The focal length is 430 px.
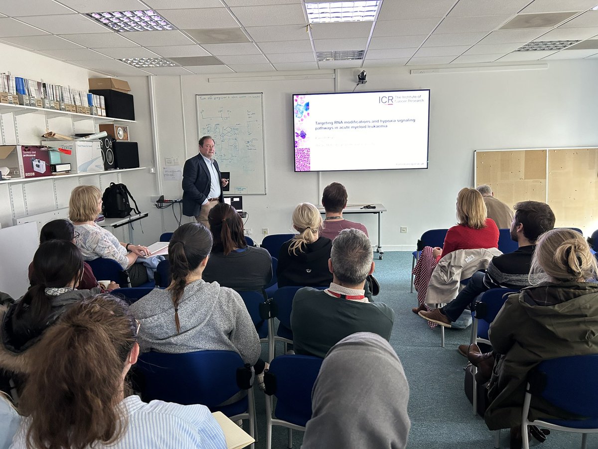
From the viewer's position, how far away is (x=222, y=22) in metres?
3.99

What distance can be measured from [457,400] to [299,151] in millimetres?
4609

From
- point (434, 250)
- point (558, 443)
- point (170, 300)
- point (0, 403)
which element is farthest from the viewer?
point (434, 250)

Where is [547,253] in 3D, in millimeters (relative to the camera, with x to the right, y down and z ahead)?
(1089, 128, 1887)

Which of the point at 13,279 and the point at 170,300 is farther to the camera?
the point at 13,279

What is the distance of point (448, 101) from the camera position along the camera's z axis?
21.1 ft

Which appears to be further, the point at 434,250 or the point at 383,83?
the point at 383,83

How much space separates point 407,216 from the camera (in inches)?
268

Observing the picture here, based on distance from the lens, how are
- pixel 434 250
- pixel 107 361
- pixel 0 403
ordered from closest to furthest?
pixel 107 361 → pixel 0 403 → pixel 434 250

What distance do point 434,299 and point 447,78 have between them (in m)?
4.22

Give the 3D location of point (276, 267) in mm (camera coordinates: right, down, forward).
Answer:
(-162, 311, 3145)

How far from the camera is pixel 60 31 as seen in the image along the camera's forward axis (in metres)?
4.14

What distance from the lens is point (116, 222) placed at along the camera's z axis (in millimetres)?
5508

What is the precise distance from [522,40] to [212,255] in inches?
180

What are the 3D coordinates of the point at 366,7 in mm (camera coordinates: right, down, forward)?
(605, -1938, 3852)

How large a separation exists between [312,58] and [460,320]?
377cm

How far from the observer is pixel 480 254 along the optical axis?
3297mm

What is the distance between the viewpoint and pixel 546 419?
6.14ft

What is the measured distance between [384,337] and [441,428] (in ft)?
3.71

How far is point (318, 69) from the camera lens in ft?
21.0

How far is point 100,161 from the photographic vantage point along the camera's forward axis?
5707 mm

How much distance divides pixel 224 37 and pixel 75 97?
217cm

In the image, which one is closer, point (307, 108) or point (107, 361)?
point (107, 361)
